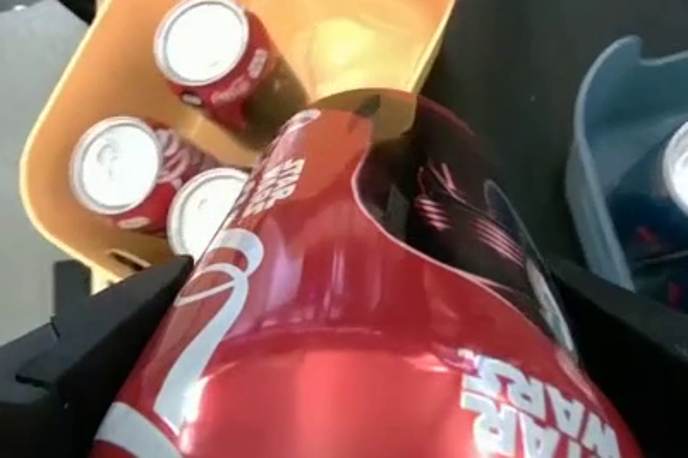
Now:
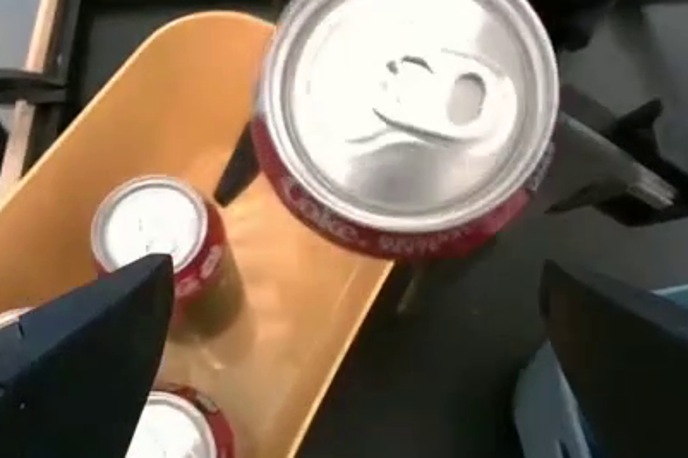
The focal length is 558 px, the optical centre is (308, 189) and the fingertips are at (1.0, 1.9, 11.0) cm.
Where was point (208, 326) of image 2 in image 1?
[274, 131]
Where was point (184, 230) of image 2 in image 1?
[230, 38]
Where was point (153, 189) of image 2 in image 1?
[201, 7]
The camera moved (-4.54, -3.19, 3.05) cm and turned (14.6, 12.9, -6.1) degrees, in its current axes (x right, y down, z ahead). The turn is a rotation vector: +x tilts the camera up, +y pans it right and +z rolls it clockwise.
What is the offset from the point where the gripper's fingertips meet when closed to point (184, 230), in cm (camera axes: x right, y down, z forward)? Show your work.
Same point in image 1: (230, 38)
Lens distortion: small
Corrected for the turn = (230, 38) rotated by (-14.6, -12.9, 6.1) degrees = (110, 166)
Shift in x = 110 - 184 = -74 px
Pixels from centre = 110 - 308 = -198 px
Depth = (focal length × move right - pixels from centre × move ahead) / shift = (558 × (-4.54) - (-198) × 3.05) / (-74) = (-2533.32 - (-603.9)) / (-74) = -1929.42 / (-74) = 26.1 cm
Right of the camera = (x - centre x) × depth / focal length = (184 - 308) × 26.1 / 558 = -5.8 cm
Down from the camera = (y - centre y) × depth / focal length = (230 - 189) × 26.1 / 558 = 1.9 cm
Offset = (right, down, depth) - fingertips = (-5.8, 1.9, 26.1) - (1.0, 1.9, 11.0) = (-6.8, 0.0, 15.1) cm
If I closed now, would that point be between the fingertips? no
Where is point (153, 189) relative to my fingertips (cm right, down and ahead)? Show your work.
Same point in image 1: (201, 7)
Lens distortion: small
Corrected for the turn = (201, 7) rotated by (-14.6, -12.9, 6.1) degrees = (85, 132)
Shift in x = 85 - 153 = -68 px
Pixels from centre = 85 - 308 = -223 px
Depth = (focal length × move right - pixels from centre × move ahead) / shift = (558 × (-4.54) - (-223) × 3.05) / (-68) = (-2533.32 - (-680.15)) / (-68) = -1853.17 / (-68) = 27.3 cm
Right of the camera = (x - centre x) × depth / focal length = (153 - 308) × 27.3 / 558 = -7.6 cm
Down from the camera = (y - centre y) × depth / focal length = (189 - 189) × 27.3 / 558 = 0.0 cm
Offset = (right, down, depth) - fingertips = (-7.6, 0.0, 27.3) - (1.0, 1.9, 11.0) = (-8.6, -1.9, 16.3) cm
If I closed now, would that point be between the fingertips? no
